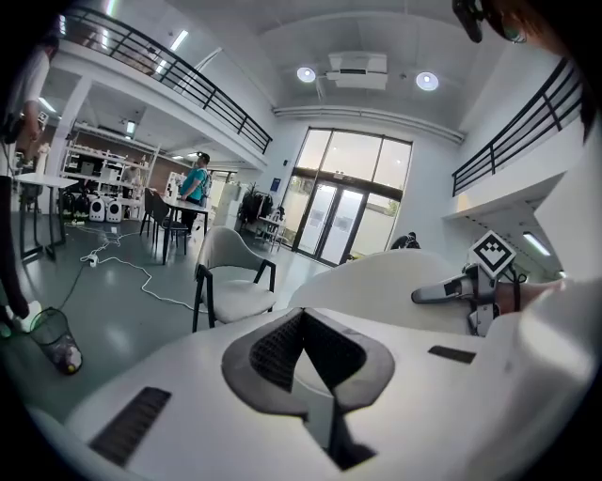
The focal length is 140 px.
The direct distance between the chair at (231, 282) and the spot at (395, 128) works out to 5.5 m.
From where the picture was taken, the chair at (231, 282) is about 0.9 m away.
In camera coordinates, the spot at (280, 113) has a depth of 4.2 m.
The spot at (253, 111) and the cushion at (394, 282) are 5.6 m apart.
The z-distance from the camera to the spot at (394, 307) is 0.2 m.
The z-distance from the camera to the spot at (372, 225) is 3.7 m.
